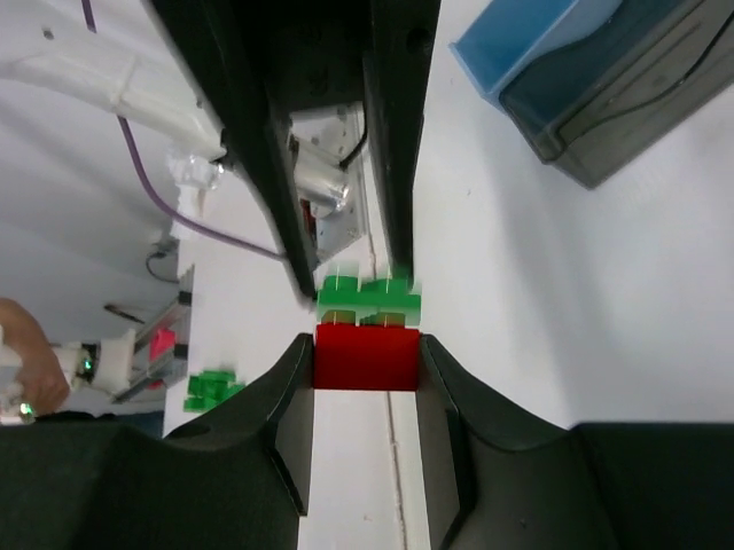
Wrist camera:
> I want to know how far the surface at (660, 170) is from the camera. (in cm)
roughly 29.5cm
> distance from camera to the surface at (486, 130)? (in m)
roughly 0.416m
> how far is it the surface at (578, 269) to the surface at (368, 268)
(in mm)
roughly 229mm
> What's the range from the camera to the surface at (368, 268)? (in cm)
roughly 49.2cm
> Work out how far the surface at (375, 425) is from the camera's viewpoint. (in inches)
roughly 17.1in
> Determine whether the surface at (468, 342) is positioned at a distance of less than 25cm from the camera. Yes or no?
no
